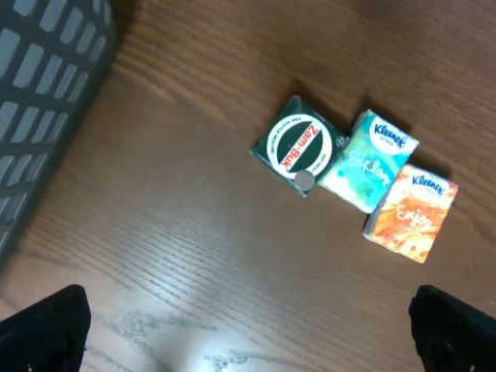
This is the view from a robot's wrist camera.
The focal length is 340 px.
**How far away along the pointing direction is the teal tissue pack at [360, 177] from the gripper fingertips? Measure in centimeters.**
18.5 cm.

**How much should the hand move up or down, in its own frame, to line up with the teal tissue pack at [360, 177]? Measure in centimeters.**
Down by 4.4 cm.

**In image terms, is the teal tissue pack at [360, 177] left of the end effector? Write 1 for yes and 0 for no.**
0

